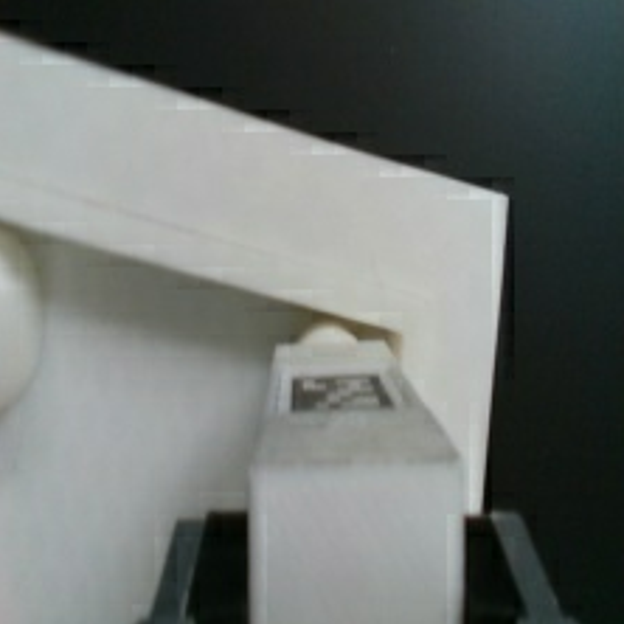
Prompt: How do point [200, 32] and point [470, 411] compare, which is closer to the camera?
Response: Point [470, 411]

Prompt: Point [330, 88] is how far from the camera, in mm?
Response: About 153 mm

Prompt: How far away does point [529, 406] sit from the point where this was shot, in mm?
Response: About 157 mm

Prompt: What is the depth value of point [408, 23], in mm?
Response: About 153 mm

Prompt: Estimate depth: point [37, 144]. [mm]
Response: About 125 mm

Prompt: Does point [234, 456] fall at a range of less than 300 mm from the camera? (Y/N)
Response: Y

